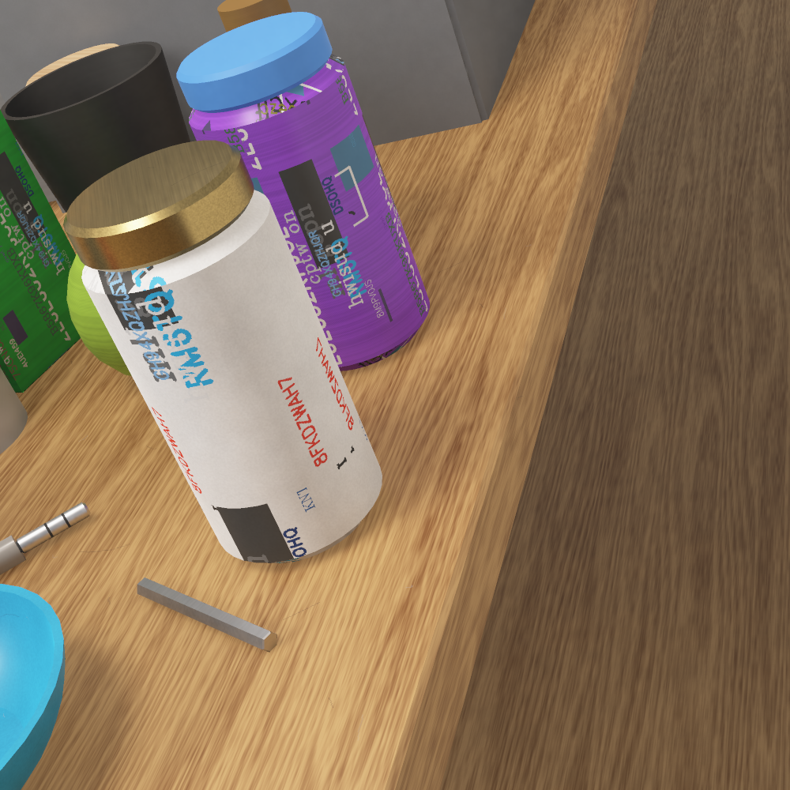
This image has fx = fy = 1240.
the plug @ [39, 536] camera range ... 48.0 cm
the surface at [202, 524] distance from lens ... 46.3 cm
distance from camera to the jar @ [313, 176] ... 46.9 cm
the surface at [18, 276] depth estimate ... 60.1 cm
